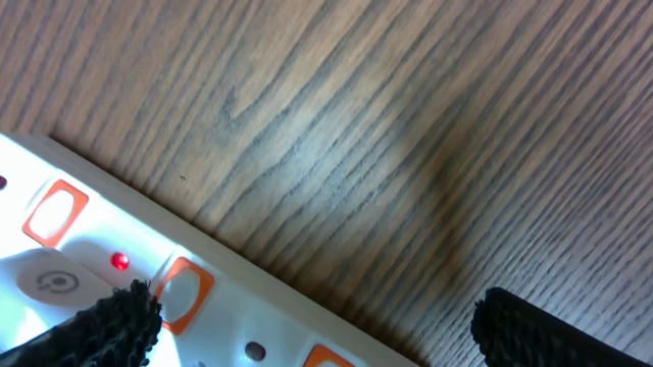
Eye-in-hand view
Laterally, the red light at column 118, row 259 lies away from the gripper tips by 0.069 metres to the left.
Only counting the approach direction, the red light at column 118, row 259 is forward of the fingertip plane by 0.018 metres.
